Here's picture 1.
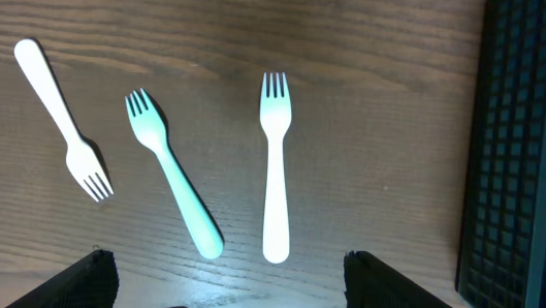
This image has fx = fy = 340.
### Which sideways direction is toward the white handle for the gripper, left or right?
left

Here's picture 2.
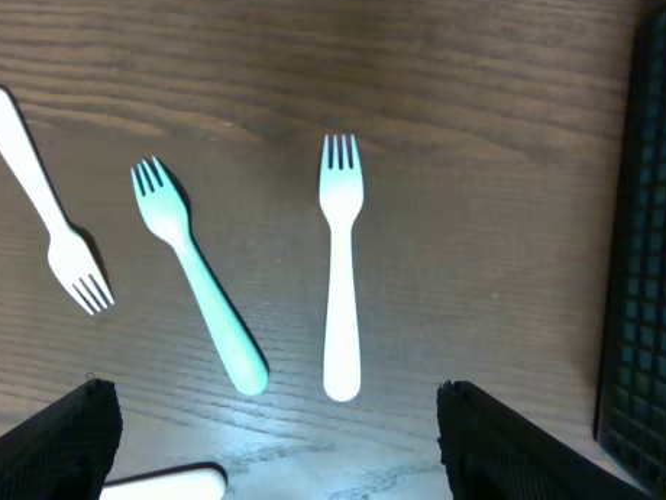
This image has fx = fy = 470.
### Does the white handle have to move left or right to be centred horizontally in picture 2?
right

